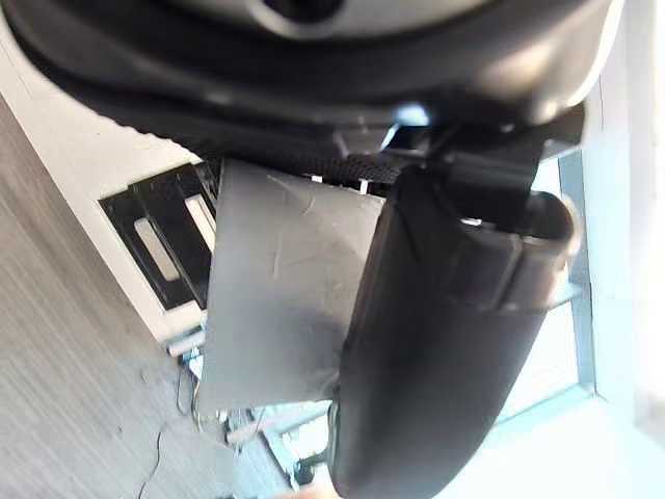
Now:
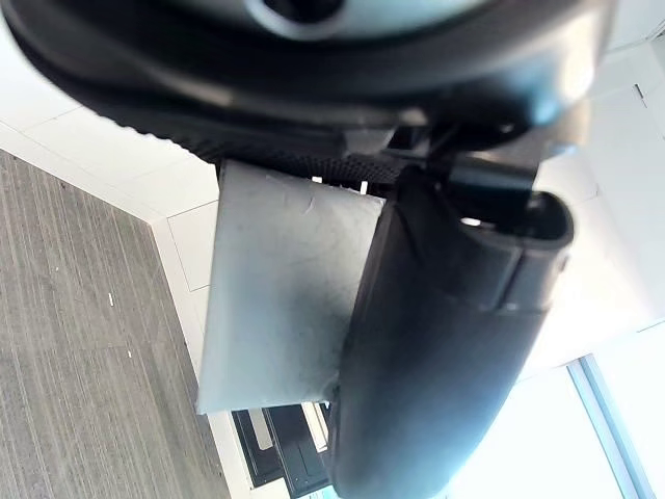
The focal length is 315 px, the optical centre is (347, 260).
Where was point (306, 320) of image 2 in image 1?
moved
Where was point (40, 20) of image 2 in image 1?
on the gripper
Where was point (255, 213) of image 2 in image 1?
moved
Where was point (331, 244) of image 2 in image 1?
moved
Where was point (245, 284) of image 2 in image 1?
moved
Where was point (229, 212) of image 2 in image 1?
moved
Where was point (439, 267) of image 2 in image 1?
on the gripper
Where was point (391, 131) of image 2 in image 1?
on the gripper
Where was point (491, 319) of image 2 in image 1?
on the gripper
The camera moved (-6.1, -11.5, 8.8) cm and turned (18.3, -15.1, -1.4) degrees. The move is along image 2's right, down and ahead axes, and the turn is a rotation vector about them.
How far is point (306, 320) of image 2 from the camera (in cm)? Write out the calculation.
Same point in image 1: it moved, so can't triangulate
Depth by eye ≈ 8.6 cm
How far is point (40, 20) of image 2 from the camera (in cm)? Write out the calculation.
Same point in image 1: it moves with the camera, so can't triangulate
Depth by eye ≈ 4.2 cm
